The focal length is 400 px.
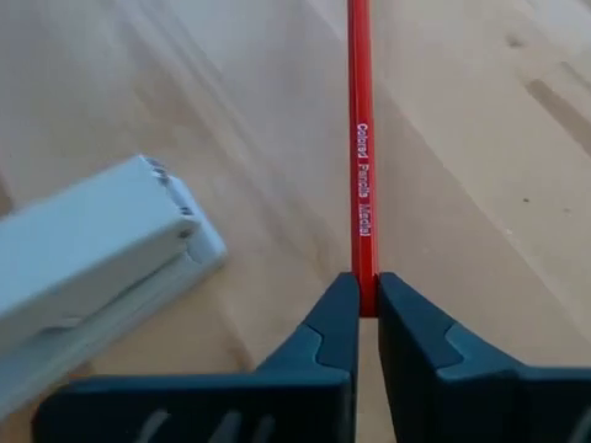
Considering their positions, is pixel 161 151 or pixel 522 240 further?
pixel 161 151

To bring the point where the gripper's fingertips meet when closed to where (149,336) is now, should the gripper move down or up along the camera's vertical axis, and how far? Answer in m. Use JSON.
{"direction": "down", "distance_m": 0.019}

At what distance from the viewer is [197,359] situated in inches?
5.13

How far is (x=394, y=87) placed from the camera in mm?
149

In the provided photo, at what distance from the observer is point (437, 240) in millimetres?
131

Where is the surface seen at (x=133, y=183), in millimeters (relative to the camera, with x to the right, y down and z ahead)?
(-44, -10, 112)

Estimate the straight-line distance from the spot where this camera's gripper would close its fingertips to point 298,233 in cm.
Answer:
3.9

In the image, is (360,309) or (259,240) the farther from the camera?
(259,240)

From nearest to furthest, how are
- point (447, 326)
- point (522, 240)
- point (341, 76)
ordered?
point (447, 326)
point (522, 240)
point (341, 76)

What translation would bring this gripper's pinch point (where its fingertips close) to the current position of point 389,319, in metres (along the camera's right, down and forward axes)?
(-0.001, 0.001, -0.027)

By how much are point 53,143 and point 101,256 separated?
0.260 feet

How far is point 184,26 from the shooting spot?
168 millimetres

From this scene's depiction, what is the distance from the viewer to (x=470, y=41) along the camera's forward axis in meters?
0.150

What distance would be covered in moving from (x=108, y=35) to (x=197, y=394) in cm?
17.7

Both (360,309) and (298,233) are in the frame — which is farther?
(298,233)

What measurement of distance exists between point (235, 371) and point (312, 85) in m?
0.106

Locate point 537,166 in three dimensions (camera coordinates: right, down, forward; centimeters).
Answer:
(8.5, -1.9, 13.3)

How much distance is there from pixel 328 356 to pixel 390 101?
112mm

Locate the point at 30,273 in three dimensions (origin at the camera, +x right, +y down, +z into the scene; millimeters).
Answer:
(-63, 13, 101)

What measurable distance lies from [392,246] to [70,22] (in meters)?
0.162

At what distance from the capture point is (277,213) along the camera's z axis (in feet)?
0.461

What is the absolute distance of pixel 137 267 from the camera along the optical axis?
116 mm

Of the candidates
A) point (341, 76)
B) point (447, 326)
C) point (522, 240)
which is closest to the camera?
point (447, 326)

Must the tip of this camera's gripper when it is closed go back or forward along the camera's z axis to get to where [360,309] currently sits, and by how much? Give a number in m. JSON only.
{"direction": "back", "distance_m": 0.017}

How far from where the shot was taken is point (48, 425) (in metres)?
0.039

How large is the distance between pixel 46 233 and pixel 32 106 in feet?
0.286

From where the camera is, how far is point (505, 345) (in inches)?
4.68
